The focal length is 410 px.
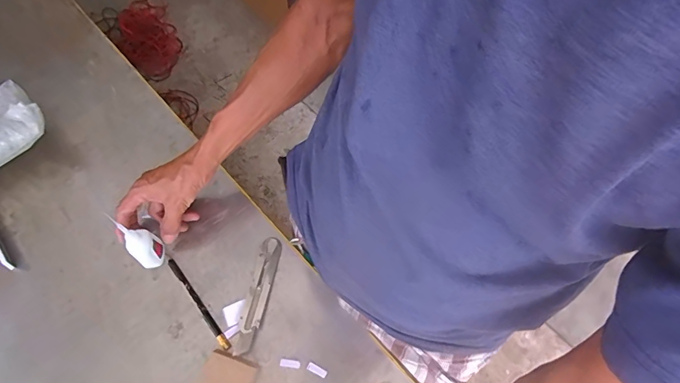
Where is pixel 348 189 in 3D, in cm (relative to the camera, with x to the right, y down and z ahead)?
(0.7, -0.2, 34.2)

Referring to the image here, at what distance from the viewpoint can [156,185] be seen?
516mm

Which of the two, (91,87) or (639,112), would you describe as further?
(91,87)

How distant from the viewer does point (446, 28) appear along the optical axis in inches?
8.71

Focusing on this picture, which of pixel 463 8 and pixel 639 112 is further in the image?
pixel 463 8

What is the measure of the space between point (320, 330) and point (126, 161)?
397mm

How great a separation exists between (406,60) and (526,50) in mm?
76

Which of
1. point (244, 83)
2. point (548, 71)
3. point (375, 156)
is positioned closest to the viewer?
point (548, 71)

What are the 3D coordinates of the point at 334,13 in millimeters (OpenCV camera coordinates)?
(-6, -187, 428)

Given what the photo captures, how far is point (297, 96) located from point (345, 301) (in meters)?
0.264

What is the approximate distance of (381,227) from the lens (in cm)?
33.1

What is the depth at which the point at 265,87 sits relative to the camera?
495 millimetres

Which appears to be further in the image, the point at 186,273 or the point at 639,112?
the point at 186,273

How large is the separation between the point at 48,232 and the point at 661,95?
0.689 m

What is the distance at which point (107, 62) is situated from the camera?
27.99 inches

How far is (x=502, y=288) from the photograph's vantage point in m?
0.315

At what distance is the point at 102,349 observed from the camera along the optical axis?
0.514 metres

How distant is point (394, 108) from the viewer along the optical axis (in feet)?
0.911

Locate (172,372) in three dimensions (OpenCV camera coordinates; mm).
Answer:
(-208, 224, 507)

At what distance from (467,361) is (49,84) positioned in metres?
0.782

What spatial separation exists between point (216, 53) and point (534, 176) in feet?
5.615

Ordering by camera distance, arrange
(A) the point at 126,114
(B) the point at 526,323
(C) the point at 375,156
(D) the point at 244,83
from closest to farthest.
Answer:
(C) the point at 375,156 → (B) the point at 526,323 → (D) the point at 244,83 → (A) the point at 126,114

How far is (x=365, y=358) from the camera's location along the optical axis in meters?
0.523
